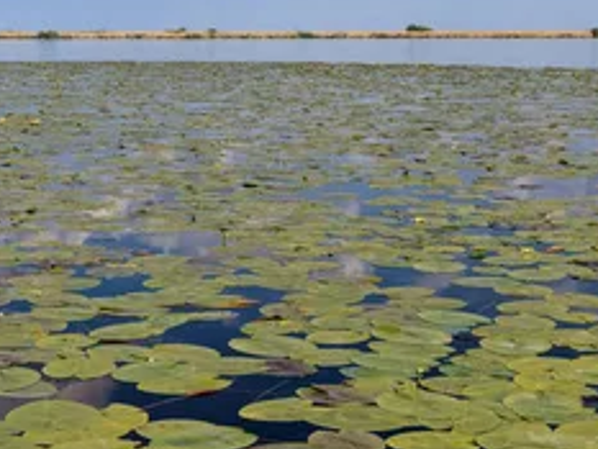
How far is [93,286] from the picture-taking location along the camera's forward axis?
6104mm

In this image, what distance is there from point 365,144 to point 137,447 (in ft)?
34.1

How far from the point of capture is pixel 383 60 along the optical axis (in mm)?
53086

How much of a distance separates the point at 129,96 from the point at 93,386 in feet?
66.6

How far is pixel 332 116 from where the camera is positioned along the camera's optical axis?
18.4m

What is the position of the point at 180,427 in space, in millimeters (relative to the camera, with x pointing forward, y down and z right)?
(3883, 824, -485)

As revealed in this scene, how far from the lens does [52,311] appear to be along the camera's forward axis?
5425 millimetres

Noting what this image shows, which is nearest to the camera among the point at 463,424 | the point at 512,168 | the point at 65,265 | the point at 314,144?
the point at 463,424

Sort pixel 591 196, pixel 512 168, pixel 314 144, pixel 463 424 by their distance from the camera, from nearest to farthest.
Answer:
pixel 463 424
pixel 591 196
pixel 512 168
pixel 314 144

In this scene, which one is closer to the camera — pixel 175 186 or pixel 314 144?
pixel 175 186

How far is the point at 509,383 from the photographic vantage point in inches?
177

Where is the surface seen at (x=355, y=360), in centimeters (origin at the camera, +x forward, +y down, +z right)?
(479, 67, 27)

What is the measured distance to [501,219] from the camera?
8.55 metres

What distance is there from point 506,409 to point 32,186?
265 inches

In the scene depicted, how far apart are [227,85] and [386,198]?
20.0 meters

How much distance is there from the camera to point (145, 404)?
4.16 m

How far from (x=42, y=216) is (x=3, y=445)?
4801 mm

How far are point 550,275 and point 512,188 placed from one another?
3.73 metres

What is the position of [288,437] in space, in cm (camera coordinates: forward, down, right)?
(388, 85, -5)

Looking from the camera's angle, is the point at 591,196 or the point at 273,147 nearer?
the point at 591,196

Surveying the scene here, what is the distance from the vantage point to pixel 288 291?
6.09m

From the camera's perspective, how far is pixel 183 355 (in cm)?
475

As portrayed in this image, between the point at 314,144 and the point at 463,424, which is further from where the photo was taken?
the point at 314,144
